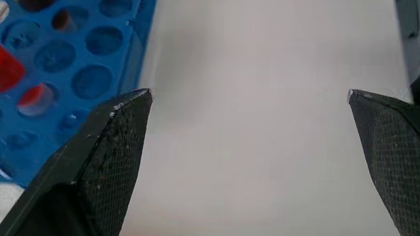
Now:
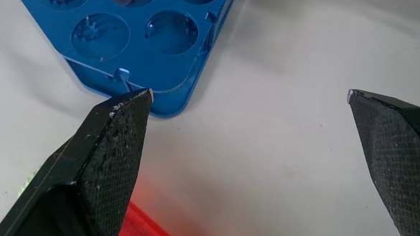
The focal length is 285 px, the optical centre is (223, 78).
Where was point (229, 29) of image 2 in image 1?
hidden
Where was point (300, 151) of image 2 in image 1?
[226, 186]
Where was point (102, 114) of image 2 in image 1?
on the gripper
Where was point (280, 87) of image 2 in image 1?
[199, 133]
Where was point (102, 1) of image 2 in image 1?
[15, 120]
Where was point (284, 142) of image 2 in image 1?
[211, 182]
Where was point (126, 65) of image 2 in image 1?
hidden
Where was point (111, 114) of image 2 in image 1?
on the gripper
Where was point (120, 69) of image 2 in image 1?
hidden
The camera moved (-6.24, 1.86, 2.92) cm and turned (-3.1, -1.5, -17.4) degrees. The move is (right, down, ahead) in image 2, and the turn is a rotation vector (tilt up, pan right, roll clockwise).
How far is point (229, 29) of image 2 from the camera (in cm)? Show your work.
Same point in image 1: hidden, so can't triangulate
Depth by eye ≈ 20.8 cm
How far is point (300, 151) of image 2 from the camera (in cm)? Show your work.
Same point in image 1: (226, 186)
Lens distortion: small
With the camera's turn undone = (226, 186) rotated by (3.1, 1.5, 17.4) degrees = (204, 166)
Shift in x = 204 - 300 = -96 px
Pixels from centre = 204 - 223 = -19 px
Depth = (focal length × move right - pixels from centre × move ahead) / shift = (285 × (-6.24) - (-19) × 2.92) / (-96) = (-1778.4 - (-55.48)) / (-96) = -1722.92 / (-96) = 17.9 cm
